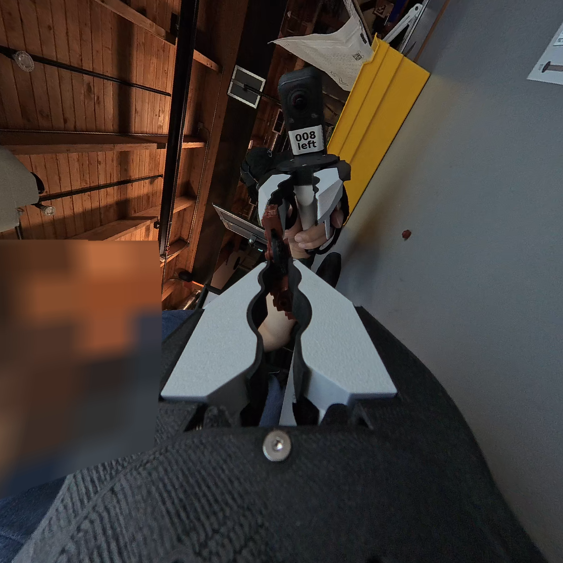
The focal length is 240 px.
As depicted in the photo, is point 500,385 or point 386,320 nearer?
point 500,385

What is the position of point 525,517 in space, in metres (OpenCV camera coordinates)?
(0.070, 0.068, 0.068)

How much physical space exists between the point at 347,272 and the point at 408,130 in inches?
9.04

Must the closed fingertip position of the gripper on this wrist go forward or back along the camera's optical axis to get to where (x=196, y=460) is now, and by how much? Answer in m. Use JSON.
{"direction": "back", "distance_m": 0.105}

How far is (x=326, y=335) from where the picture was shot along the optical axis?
82mm

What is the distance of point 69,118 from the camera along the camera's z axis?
249.9 cm

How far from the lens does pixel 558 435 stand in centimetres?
6.9

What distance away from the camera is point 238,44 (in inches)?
158.64

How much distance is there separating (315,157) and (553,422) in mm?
285

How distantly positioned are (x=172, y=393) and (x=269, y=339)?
420 millimetres

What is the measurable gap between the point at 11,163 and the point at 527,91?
2350 mm

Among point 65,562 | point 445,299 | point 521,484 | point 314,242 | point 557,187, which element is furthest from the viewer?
point 314,242

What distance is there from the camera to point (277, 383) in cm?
43.4

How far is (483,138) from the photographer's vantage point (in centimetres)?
16.5

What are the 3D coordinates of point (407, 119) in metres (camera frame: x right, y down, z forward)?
(0.205, -0.265, 0.385)

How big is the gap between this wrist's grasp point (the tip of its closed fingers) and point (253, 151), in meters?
1.286

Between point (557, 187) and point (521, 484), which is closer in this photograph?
point (521, 484)

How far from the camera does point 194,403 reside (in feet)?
0.206

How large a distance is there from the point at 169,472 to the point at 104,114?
4.057m

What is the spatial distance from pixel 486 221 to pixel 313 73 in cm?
21.4

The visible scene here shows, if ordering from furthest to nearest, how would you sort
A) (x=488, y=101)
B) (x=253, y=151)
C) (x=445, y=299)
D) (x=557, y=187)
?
(x=253, y=151) → (x=488, y=101) → (x=445, y=299) → (x=557, y=187)

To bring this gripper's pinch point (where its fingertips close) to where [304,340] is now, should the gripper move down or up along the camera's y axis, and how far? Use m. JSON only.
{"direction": "down", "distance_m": 0.033}

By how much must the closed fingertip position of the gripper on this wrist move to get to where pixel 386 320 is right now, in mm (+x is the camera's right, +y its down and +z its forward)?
(85, 44, 35)

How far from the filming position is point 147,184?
4.166 metres

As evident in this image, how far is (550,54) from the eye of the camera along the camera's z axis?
0.442 feet

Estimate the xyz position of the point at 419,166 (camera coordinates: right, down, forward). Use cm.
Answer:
(14.9, -12.4, 25.4)
